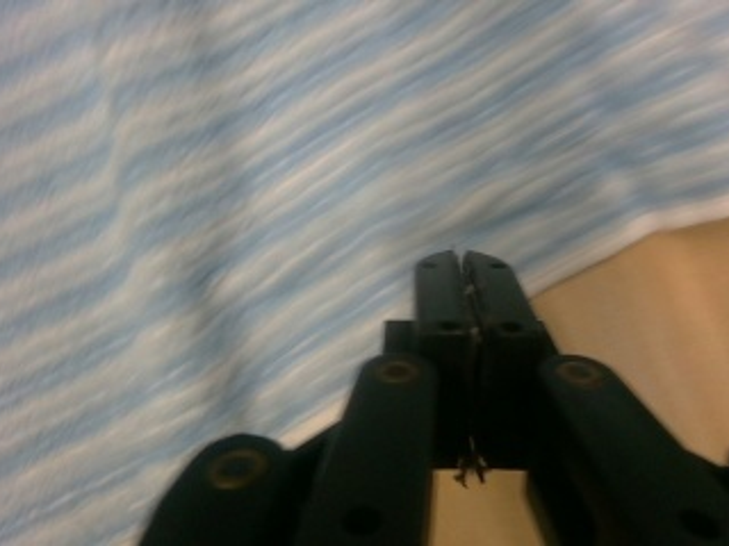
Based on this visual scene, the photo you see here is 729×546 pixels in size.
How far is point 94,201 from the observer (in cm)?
17.0

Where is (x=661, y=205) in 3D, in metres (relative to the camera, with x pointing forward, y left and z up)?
(0.162, -0.103, 0.023)

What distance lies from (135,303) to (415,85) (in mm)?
118

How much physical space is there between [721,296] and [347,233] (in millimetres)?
132

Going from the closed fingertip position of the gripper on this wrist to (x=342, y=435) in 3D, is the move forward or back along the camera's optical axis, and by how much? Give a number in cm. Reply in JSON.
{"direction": "back", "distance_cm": 5.1}

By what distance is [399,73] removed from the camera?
0.546 ft

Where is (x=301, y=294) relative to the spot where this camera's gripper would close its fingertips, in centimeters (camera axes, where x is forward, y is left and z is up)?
(5.6, 3.9, -0.1)

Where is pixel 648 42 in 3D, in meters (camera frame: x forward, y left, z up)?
(0.163, -0.099, 0.081)

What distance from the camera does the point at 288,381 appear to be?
16.7 cm

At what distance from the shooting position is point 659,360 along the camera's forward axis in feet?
0.533

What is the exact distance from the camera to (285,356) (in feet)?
0.548

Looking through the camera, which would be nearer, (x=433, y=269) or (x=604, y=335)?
(x=433, y=269)

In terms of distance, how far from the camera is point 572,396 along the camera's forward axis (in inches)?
2.54

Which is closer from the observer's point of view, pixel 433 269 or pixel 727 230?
pixel 433 269

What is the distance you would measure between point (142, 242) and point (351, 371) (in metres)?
0.081

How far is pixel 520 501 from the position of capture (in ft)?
0.537

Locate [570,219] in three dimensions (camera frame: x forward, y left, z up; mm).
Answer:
(164, -71, 18)

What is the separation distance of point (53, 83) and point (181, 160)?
4.8 centimetres

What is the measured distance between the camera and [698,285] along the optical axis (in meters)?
0.162

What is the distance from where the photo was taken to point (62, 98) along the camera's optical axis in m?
0.171

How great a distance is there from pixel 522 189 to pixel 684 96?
0.067 meters

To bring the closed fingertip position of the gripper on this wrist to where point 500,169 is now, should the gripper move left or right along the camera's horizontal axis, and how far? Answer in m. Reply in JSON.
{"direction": "right", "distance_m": 0.027}

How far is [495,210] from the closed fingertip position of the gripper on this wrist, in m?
0.066

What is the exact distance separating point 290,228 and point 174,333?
0.051 m

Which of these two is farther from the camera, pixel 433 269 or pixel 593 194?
pixel 593 194
